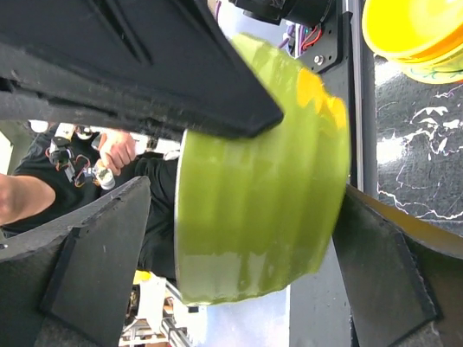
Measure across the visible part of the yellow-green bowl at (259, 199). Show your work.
Actual size ≈ 8.6 cm
Edge pixels: (236, 300), (286, 52)
Size in the image = √((286 - 236)² + (300 - 52)²) = 253 px
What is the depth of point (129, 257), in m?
0.127
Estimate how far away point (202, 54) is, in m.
0.087
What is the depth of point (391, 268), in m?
0.088
